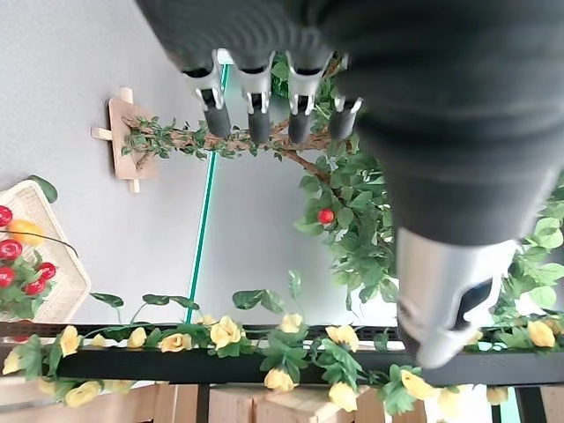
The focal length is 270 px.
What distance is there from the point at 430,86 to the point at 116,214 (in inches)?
33.71

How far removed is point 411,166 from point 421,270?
0.083 feet

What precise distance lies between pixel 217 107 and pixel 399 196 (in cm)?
11.9

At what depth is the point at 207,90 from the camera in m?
0.13

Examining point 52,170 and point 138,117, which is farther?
point 138,117

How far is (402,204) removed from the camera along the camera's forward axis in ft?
0.21

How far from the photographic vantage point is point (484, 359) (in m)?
0.14

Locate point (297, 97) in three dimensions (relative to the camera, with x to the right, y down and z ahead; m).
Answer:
(0.005, -0.072, 0.152)

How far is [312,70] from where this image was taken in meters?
0.12

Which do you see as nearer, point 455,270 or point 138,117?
point 455,270

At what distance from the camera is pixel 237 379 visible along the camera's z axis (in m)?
0.14

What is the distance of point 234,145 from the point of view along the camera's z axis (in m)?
0.78

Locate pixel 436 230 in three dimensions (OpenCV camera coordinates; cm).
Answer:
(3.2, 0.1, 5.9)

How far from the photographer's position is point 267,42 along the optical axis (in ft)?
0.23

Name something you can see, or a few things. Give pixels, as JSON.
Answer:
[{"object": "small pale basket", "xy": [40, 251]}]

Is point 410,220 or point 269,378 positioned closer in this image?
point 410,220

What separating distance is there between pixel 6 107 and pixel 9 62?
3.36 inches

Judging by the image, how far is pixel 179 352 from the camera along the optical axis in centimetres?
14.5
